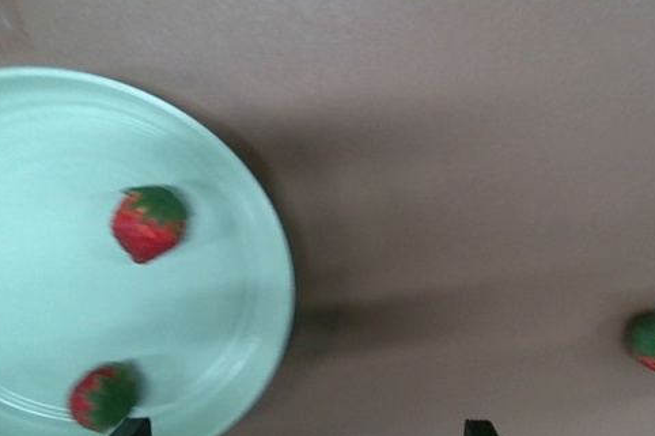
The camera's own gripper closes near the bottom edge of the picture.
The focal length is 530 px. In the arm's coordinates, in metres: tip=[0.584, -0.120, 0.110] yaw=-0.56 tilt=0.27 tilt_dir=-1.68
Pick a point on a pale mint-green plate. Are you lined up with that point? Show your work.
Pale mint-green plate: at (26, 296)
Spot straight below the gripper: (295, 280)
Error right in the picture ≈ -0.131 m
Error up in the picture ≈ 0.002 m
Picture right, in the arm's axes = (cos(yaw), sin(yaw)) = (cos(-0.56), sin(-0.56)) = (0.847, -0.531)
Picture up, in the arm's axes = (-sin(yaw), cos(yaw)) = (0.531, 0.847)
Move = error right × picture right + error up × picture up = -0.131 × (0.847, -0.531) + 0.002 × (0.531, 0.847) = (-0.110, 0.071) m
Goal = tip + move = (0.584, -0.120) + (-0.110, 0.071) = (0.474, -0.049) m
Length of the move = √((-0.110)² + 0.071²) = 0.131 m
Lined up (within 0.02 m)? 0.131 ≥ 0.02, so no
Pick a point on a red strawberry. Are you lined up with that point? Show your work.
Red strawberry: at (150, 222)
Spot straight below the gripper: (295, 280)
Error right in the picture ≈ -0.063 m
Error up in the picture ≈ 0.043 m
Picture right, in the arm's axes = (cos(yaw), sin(yaw)) = (cos(-0.56), sin(-0.56)) = (0.847, -0.531)
Picture up, in the arm's axes = (-sin(yaw), cos(yaw)) = (0.531, 0.847)
Move = error right × picture right + error up × picture up = -0.063 × (0.847, -0.531) + 0.043 × (0.531, 0.847) = (-0.031, 0.070) m
Goal = tip + move = (0.584, -0.120) + (-0.031, 0.070) = (0.553, -0.050) m
Length of the move = √((-0.031)² + 0.070²) = 0.077 m
Lined up (within 0.02 m)? 0.077 ≥ 0.02, so no
